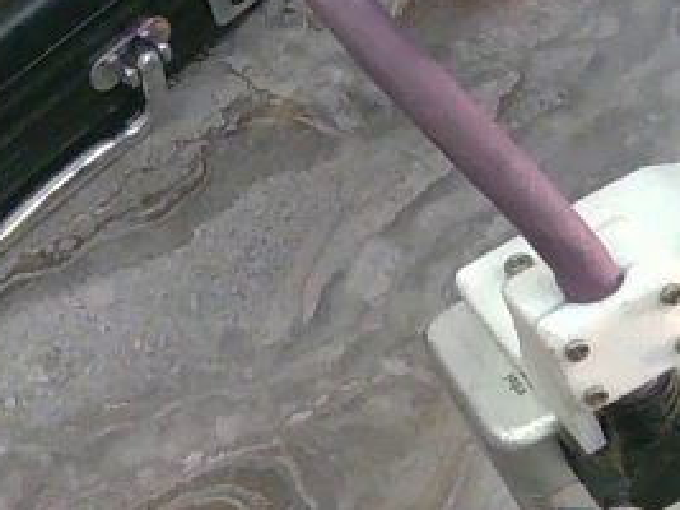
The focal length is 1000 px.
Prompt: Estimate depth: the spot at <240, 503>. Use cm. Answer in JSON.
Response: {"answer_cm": 27.8}

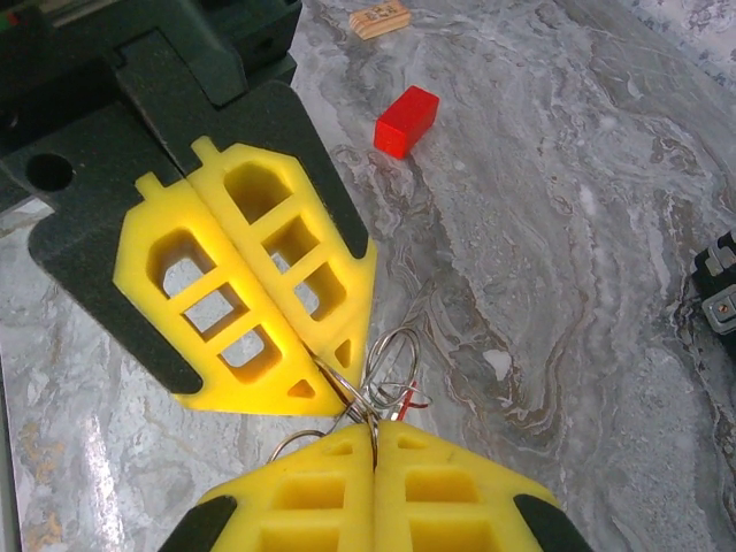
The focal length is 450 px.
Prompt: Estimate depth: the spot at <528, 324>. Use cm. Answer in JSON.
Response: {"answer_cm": 32.2}

